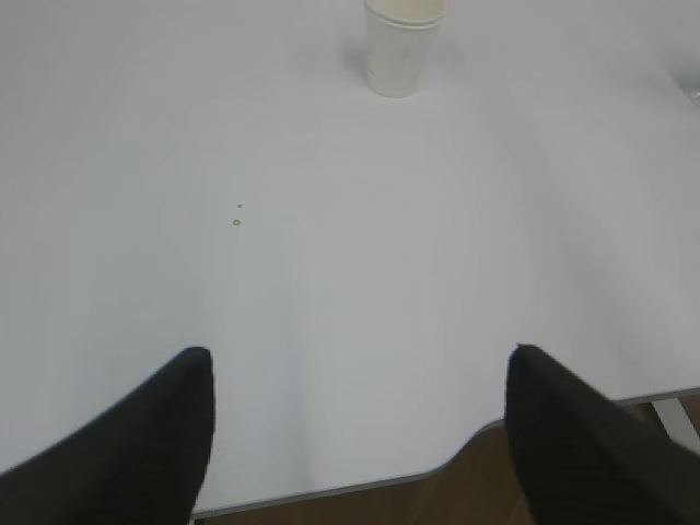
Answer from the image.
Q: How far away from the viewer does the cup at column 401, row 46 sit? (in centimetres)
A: 49.8 centimetres.
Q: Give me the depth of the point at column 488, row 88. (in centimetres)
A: 56.9 centimetres.
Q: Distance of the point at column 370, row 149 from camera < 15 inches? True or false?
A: False.
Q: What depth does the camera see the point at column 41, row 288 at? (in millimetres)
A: 388 millimetres.
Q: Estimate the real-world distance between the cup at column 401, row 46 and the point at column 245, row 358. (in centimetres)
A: 31.5 centimetres.
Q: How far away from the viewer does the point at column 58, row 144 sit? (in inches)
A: 18.6 inches.
